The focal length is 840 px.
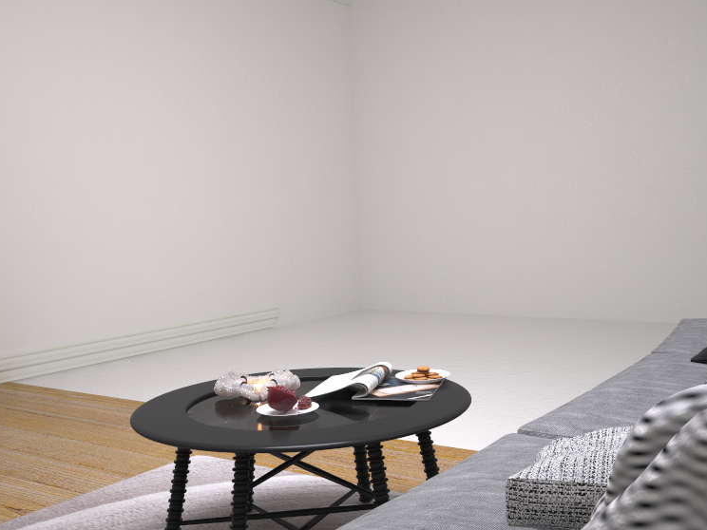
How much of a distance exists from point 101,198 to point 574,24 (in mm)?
3917

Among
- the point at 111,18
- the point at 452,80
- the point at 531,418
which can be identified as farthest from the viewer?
the point at 452,80

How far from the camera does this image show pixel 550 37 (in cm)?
683

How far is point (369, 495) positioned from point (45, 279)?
12.7ft

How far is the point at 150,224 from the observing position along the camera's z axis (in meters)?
6.12

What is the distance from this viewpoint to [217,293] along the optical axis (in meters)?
6.65

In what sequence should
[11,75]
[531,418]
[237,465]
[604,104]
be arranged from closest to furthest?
[237,465], [531,418], [11,75], [604,104]

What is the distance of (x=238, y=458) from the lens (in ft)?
6.85

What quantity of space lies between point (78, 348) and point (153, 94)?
6.18 ft

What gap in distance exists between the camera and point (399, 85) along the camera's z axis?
7749 millimetres

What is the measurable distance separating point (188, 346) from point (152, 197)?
1.15m

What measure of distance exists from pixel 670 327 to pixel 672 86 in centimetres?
183

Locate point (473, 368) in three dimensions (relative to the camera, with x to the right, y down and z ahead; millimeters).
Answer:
(722, 618, 5040)

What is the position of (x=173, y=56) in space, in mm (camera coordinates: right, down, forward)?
(-1334, -1548, 6269)

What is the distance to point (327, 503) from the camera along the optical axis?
9.14 feet

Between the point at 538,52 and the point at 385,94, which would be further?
the point at 385,94

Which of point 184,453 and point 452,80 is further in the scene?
point 452,80

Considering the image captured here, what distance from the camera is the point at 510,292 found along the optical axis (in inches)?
285

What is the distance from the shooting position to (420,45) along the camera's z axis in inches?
298

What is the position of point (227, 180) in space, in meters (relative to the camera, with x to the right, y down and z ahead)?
(-1.00, -0.67, 6.73)

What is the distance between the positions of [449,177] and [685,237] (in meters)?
2.14

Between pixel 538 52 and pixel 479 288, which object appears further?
pixel 479 288

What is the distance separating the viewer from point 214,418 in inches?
89.3
